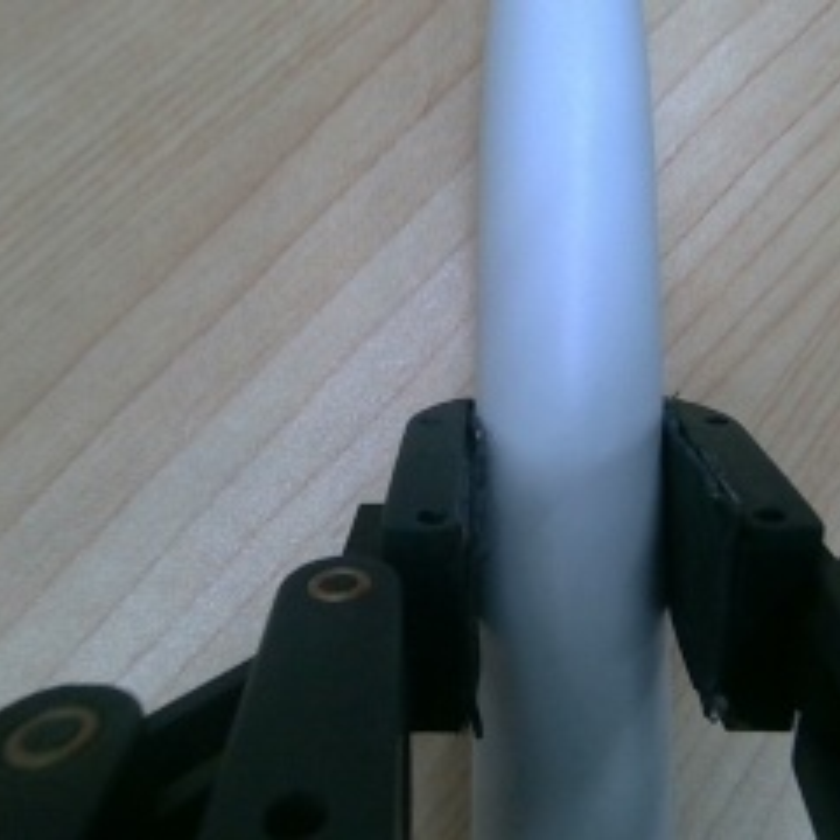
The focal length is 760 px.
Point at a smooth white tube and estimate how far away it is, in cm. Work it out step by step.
Location: (572, 750)
Edge pixels: (484, 420), (656, 420)
Apparent size = 656 - 484 = 172 px
Physical size ~ 2.1 cm
Depth = focal length * physical size / apparent size = 760 * 2.1 / 172 = 9.3 cm
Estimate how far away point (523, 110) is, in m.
0.095
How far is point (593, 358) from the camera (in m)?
0.090
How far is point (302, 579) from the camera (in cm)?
7.1
